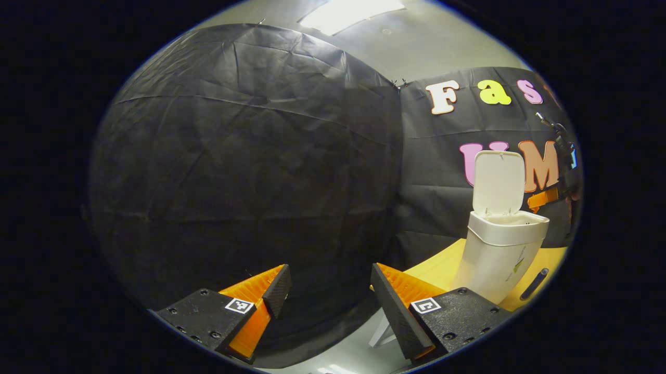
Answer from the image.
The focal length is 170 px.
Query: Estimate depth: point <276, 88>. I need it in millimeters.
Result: 437 millimeters
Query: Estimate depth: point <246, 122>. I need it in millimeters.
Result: 394 millimeters
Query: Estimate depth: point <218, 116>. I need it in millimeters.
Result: 334 millimeters
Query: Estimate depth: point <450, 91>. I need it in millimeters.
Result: 718 millimeters
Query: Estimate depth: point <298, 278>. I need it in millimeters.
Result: 521 millimeters
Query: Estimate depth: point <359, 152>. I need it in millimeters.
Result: 705 millimeters
